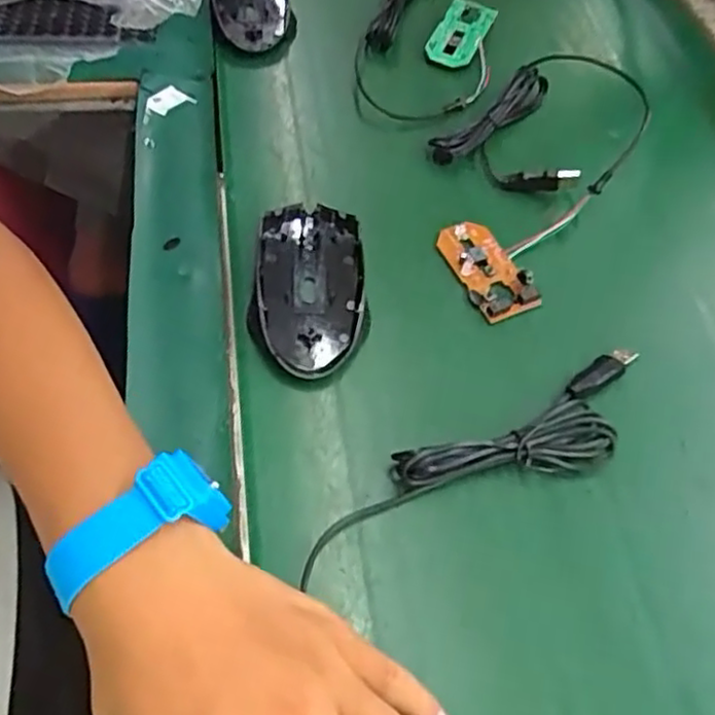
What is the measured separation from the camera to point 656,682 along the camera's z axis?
13.05 inches

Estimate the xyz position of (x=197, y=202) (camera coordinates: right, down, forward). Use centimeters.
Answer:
(-10.1, -9.8, 43.4)

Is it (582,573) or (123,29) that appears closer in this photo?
(582,573)

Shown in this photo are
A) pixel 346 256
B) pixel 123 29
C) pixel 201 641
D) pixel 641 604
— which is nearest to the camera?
pixel 201 641

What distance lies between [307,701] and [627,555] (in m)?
0.18

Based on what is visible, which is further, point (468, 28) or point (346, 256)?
point (468, 28)

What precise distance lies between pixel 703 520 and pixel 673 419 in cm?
5.3

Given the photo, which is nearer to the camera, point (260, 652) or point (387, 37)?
point (260, 652)

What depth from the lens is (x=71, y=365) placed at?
1.020ft

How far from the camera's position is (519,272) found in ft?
1.39

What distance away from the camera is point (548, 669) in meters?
0.33

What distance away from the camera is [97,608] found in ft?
0.83

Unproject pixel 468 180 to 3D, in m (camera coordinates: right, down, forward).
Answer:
(0.073, -0.120, 0.478)

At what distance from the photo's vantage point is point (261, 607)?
10.55 inches

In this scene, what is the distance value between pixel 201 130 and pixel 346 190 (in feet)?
0.36

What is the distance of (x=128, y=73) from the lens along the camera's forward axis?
48.6 centimetres

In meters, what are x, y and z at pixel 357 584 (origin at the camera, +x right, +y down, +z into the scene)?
(-0.001, 0.100, 0.339)

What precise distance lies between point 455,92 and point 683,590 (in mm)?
344

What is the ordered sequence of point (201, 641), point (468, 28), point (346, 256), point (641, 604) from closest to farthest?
point (201, 641) < point (641, 604) < point (346, 256) < point (468, 28)

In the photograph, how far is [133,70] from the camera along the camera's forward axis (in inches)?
19.19

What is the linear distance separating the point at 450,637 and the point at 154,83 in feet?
1.27

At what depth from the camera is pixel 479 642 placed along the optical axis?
1.106 ft

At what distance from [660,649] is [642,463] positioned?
3.36 inches
